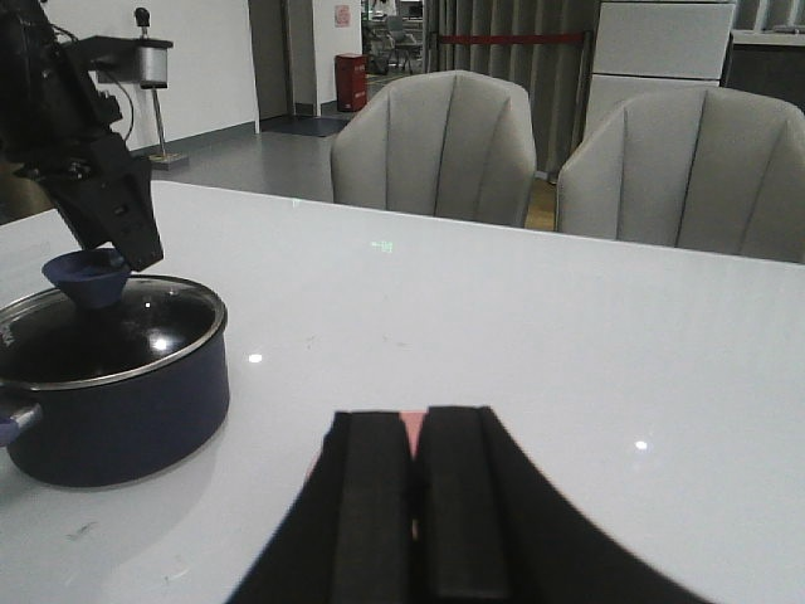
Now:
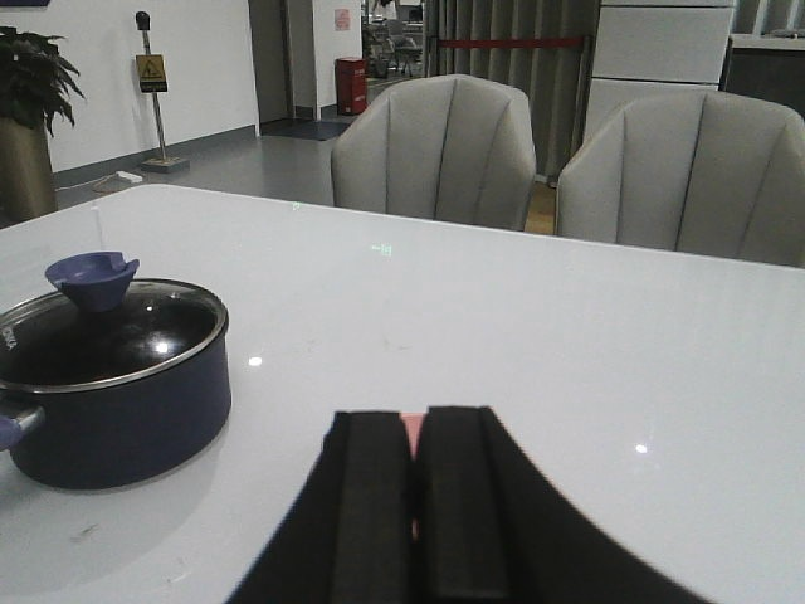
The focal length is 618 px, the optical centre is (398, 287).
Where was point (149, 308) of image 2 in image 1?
[147, 305]
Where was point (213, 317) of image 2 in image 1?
[211, 314]
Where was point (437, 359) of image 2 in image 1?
[436, 356]
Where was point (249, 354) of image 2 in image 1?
[249, 351]
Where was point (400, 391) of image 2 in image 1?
[400, 389]
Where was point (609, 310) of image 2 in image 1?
[609, 306]
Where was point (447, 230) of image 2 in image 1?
[447, 227]
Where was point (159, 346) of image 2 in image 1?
[157, 343]
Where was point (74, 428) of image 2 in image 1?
[72, 425]
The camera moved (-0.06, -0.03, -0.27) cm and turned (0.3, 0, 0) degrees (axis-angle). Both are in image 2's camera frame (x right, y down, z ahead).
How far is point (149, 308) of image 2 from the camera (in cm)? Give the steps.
Same point in image 1: (147, 305)
Lens distortion: small
Without the rotation = (147, 305) rotated by (-0.3, 0, 0) degrees = (147, 308)
Disparity in x = 147 − 149 = -2 px, too small to triangulate
Depth ≈ 48.6 cm
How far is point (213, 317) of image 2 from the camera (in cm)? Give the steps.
Same point in image 1: (211, 314)
Lens distortion: small
Without the rotation = (211, 314) rotated by (-0.3, 0, 0) degrees = (211, 317)
Disparity in x = 211 − 213 = -2 px, too small to triangulate
Depth ≈ 47.8 cm
